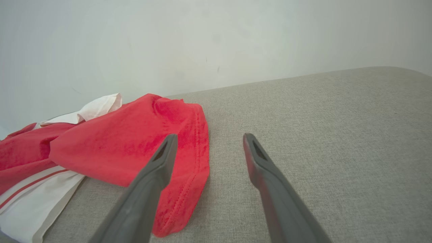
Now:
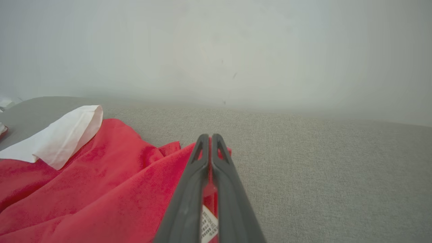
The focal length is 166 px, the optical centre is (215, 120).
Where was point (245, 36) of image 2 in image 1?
[246, 33]
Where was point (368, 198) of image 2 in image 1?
[368, 95]
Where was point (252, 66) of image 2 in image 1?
[257, 55]
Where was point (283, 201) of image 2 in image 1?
[302, 106]
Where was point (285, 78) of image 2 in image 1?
[285, 58]
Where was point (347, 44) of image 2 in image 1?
[323, 19]
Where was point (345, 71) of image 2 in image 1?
[330, 40]
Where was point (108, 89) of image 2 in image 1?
hidden
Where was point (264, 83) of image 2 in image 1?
[269, 66]
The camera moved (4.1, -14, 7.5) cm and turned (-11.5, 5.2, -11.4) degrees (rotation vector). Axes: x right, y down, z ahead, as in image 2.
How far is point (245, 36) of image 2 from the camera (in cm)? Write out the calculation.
Same point in image 1: (246, 33)
Lens distortion: small
Corrected for the turn = (246, 33) rotated by (11.5, -5.2, 11.4) degrees = (256, -5)
Shift in y = -5 - 36 = -41 px
Pixels from centre = -5 - 120 = -125 px
Depth = (focal length · move down - pixels from centre · move ahead) / shift = (166 · (-14) - (-125) · 7.5) / (-41) = (-2324 - (-937.5)) / (-41) = -1386.5 / (-41) = 33.8 cm
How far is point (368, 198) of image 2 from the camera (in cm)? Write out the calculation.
Same point in image 1: (368, 95)
Lens distortion: too large to triangulate
Depth ≈ 19.0 cm
